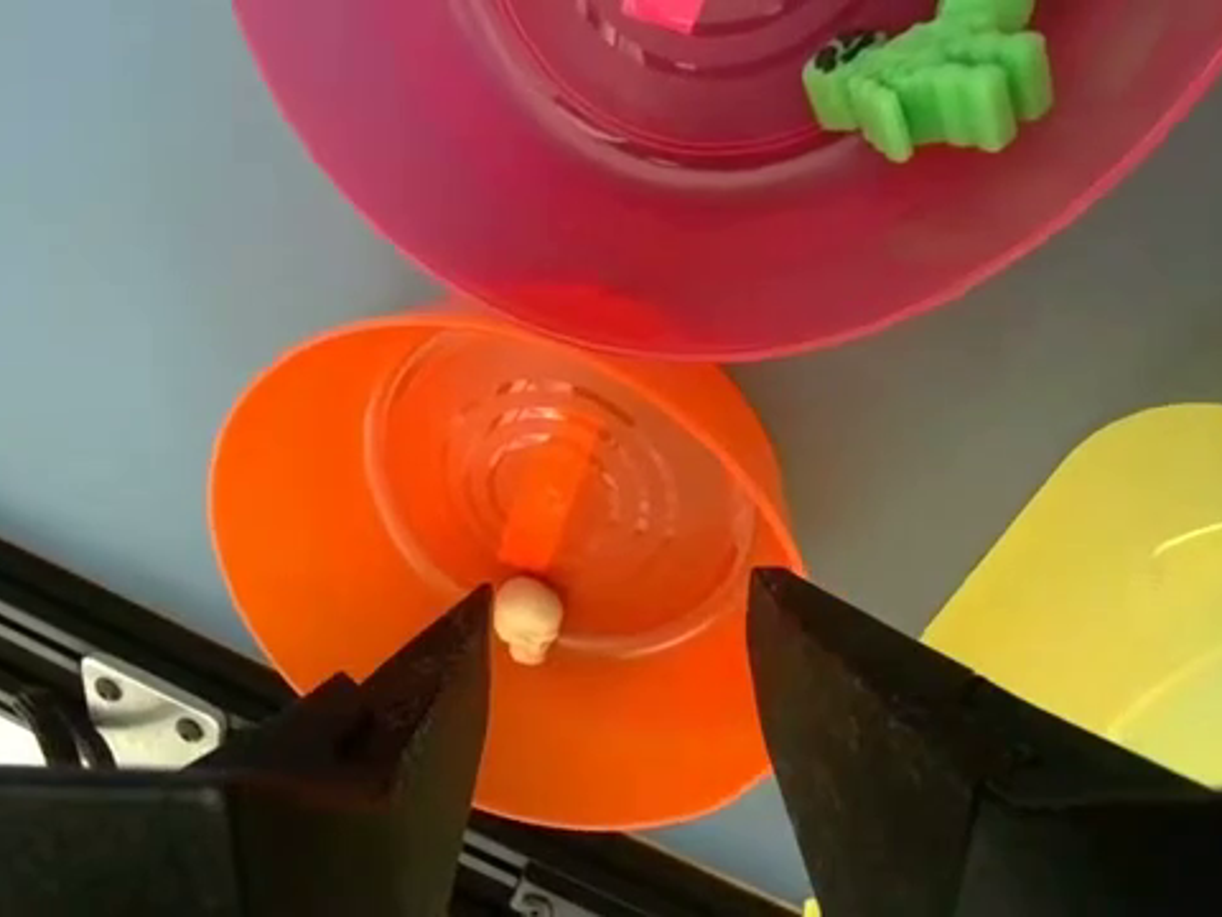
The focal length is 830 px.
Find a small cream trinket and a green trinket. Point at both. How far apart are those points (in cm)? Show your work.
Small cream trinket: at (528, 615), depth ≈ 19.6 cm
Green trinket: at (925, 72), depth ≈ 10.4 cm
Gap in the image plane ≈ 9.9 cm
Depth gap = 19.6 - 10.4 = 9.2 cm
Distance = √(gap in the image plane² + depth gap²) = √(9.9² + 9.2²) = 13.5 cm
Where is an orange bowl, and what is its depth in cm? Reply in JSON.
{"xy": [495, 551], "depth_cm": 20.4}
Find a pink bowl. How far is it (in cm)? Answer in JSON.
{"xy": [772, 177], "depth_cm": 13.5}
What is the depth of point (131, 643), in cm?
26.3
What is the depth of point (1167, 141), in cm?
11.9
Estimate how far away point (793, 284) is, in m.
0.12
